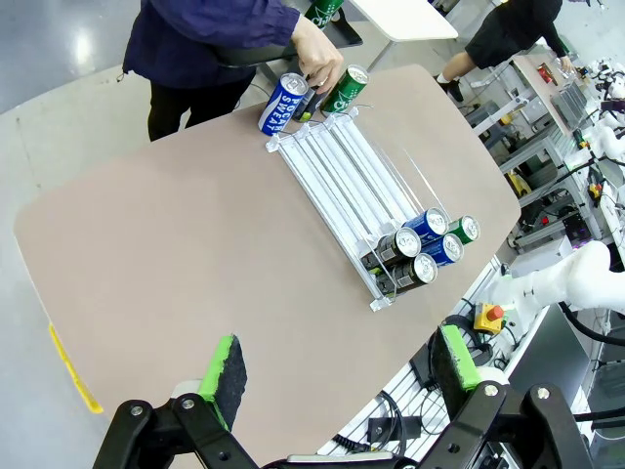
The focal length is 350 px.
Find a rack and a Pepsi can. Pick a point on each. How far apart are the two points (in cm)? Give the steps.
Rack: at (363, 199), depth ≈ 71.3 cm
Pepsi can: at (291, 88), depth ≈ 56.9 cm
Difference in the image plane ≈ 22.7 cm
Depth difference = 71.3 − 56.9 = 14.4 cm
Total distance = √(difference in the image plane² + depth difference²) = √(22.7² + 14.4²) = 26.9 cm
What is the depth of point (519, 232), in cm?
231.0
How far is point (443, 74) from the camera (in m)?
2.363
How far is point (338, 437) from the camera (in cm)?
67.1
